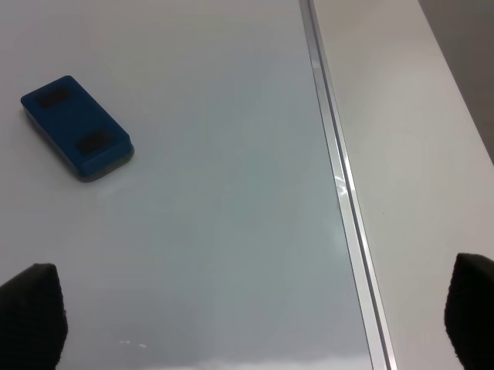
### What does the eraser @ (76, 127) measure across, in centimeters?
5.7cm.

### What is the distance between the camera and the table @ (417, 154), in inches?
18.3in.

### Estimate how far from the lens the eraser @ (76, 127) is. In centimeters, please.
42.6cm.

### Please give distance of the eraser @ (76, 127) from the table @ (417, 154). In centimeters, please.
32.4cm.

